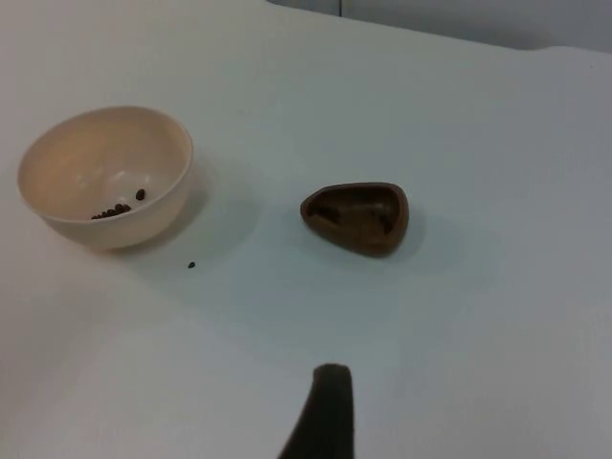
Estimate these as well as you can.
Input: How far does the camera sit from the cup located at (356, 216) in millimetres? No need to be exact. Don't use digits.
Output: Five hundred twenty-three millimetres.
Input: Need depth of the point at (54, 355) from the camera. Report lengths in millimetres. No need to be exact. Don't use digits.
Output: Four hundred fifty-one millimetres.
Input: The bowl located at (106, 172) is how far from the camera in millimetres? No need to be exact. Don't use digits.
Output: Five hundred fifty-nine millimetres.
Input: Could you estimate how far the point at (34, 356) is from the camera in millimetres? No need to be exact. Don't use digits.
Output: Four hundred fifty-one millimetres.
Input: Estimate the distance between the camera and the point at (441, 169). Report lengths in millimetres. No need to be exact. Don't use digits.
Output: Five hundred seventy millimetres.
Input: Distance, the bowl located at (106, 172) to the cup located at (356, 216) in millimetres? No need to be exact. Don't use digits.
Output: Two hundred forty-two millimetres.
Input: How much farther from the camera is the point at (30, 74) than the point at (571, 349) in millimetres? No need to be exact. Don't use digits.
Output: Two hundred seventy-seven millimetres.
Input: What's the distance from my viewpoint to the point at (498, 299) in millimetres? No need to be exact. Don't use digits.
Output: Four hundred sixty-six millimetres.
